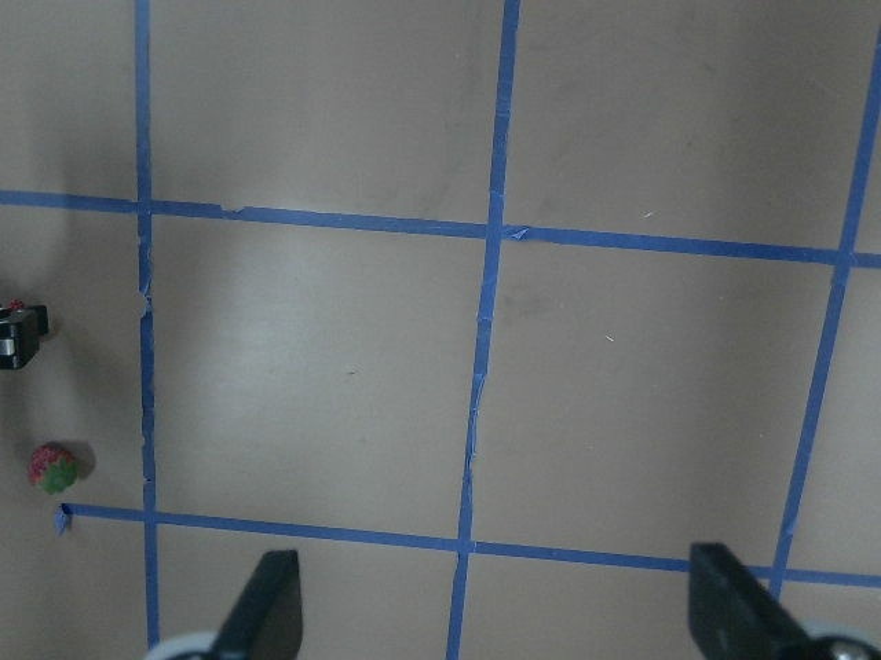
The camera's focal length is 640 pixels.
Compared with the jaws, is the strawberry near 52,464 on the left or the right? left
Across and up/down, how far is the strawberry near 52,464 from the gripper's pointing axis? left by 30.0 cm, then down by 7.1 cm
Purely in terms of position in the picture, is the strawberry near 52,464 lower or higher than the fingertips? higher
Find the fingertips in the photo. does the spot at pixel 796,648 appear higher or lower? lower
